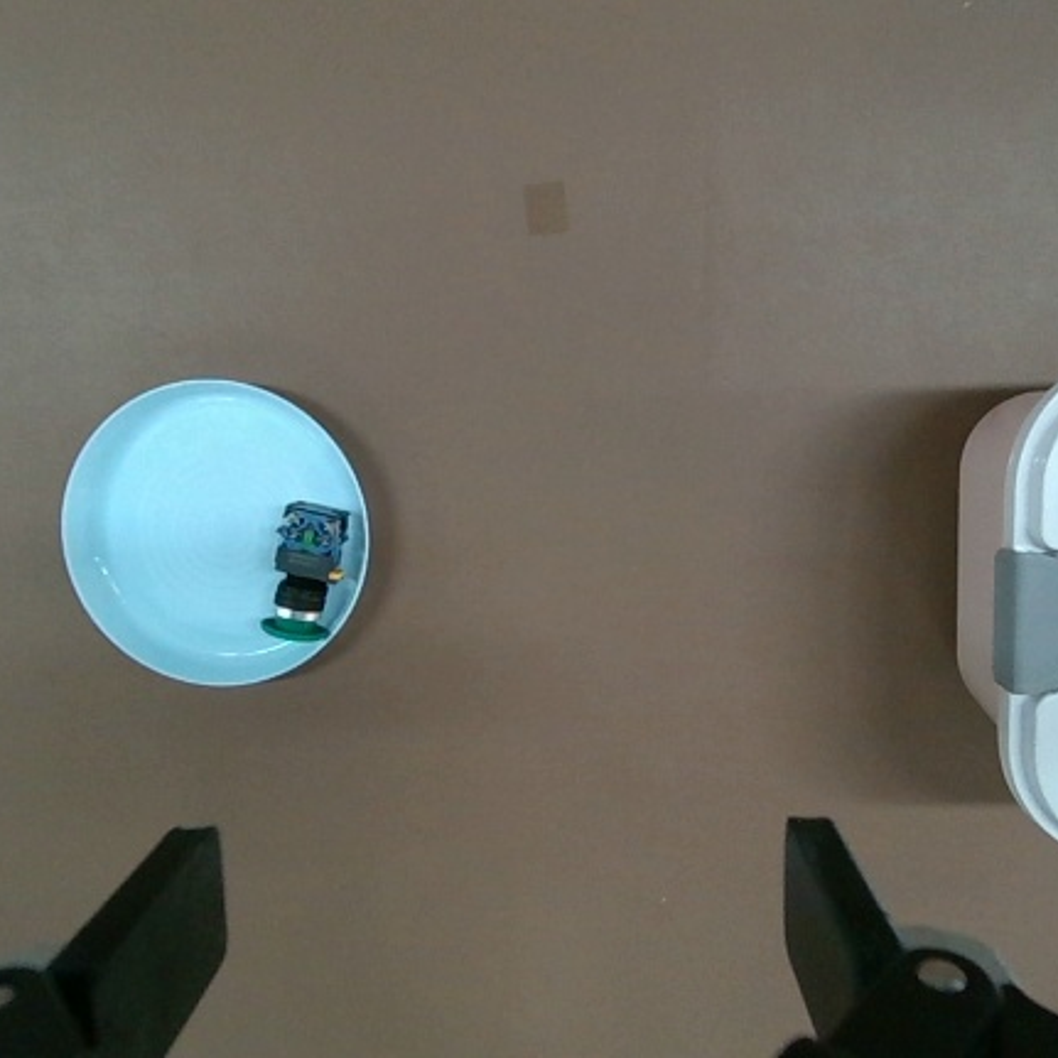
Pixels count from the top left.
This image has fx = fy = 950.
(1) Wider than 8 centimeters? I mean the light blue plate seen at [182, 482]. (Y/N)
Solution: Y
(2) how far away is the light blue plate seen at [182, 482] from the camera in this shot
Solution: About 22.6 inches
